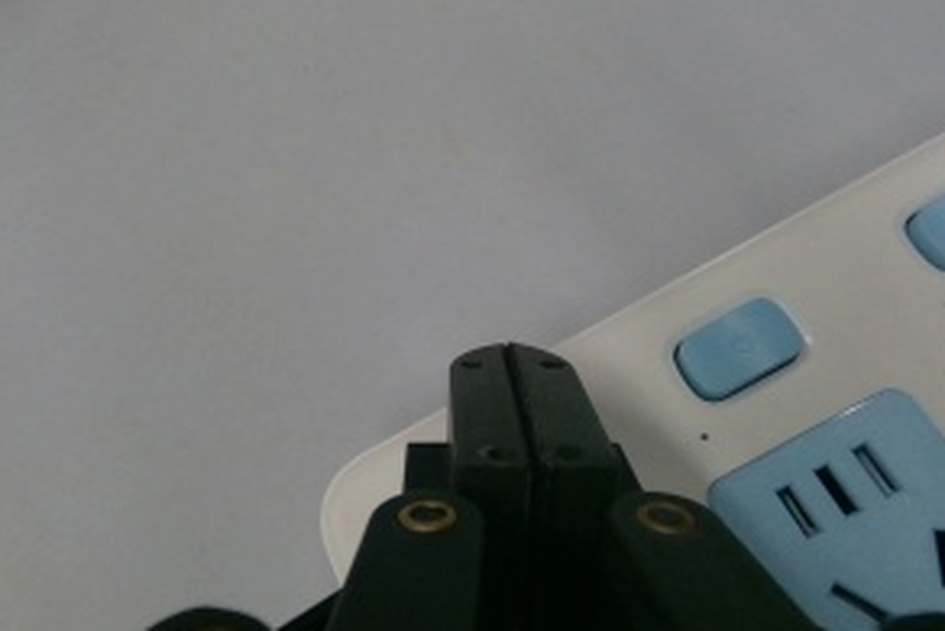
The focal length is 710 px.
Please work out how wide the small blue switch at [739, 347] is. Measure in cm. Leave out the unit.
1.2
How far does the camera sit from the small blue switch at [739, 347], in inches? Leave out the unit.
4.3
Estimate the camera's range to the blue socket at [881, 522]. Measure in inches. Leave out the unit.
3.9
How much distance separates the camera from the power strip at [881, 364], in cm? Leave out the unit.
10.5
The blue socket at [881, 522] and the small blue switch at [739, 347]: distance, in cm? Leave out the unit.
3.1
